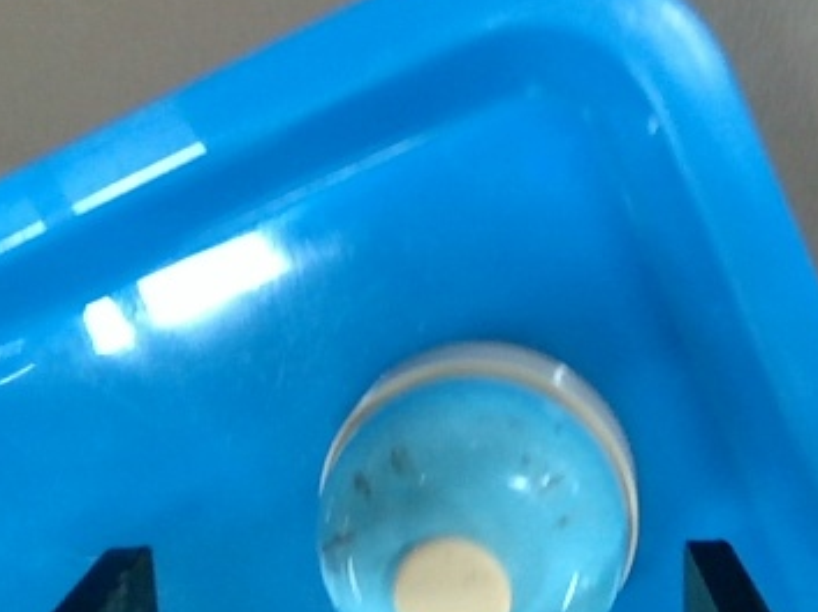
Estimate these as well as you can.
Operator: To get my fingers lined up with the glossy blue bell seen at (476, 518), which way and how far do I move sideways (millimetres)? Reply in plain English.
Robot: Seen from the wrist camera, the glossy blue bell seen at (476, 518) is offset from the fingertips by 10 millimetres right.
